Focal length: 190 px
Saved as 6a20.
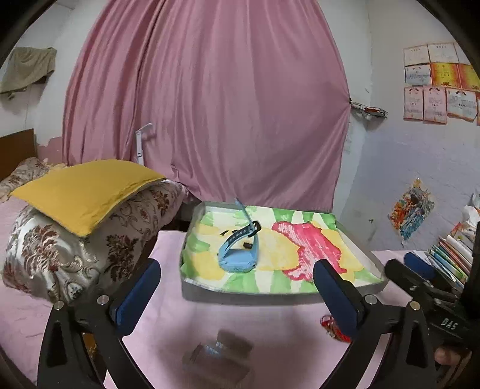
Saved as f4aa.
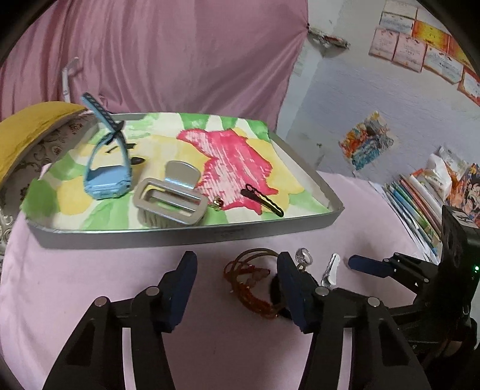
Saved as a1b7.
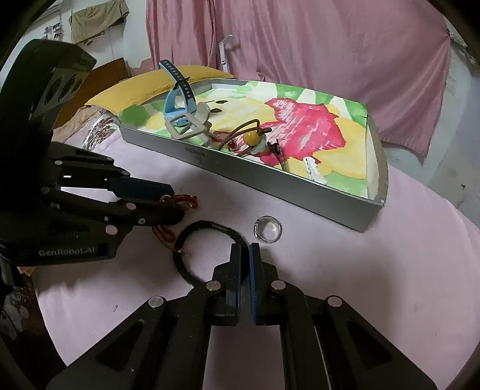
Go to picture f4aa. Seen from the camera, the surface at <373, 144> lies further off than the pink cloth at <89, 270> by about 0.691 metres.
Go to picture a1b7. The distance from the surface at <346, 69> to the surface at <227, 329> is 1.259 metres.
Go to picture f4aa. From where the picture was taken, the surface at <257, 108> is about 1.202 metres away.
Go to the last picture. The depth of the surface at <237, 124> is 0.243 metres.
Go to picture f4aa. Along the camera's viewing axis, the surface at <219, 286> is 0.137 metres out.
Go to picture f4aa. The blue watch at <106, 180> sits 0.151 metres from the camera.
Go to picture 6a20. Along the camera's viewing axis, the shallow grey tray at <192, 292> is 0.189 metres out.
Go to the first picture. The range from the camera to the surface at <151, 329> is 0.147 metres.
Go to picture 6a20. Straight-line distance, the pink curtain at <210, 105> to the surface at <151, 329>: 1.273 metres.
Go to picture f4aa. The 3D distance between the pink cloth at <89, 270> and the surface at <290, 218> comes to 0.181 metres.
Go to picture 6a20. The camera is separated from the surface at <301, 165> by 1.297 metres.
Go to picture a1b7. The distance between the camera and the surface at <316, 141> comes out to 0.217 metres.
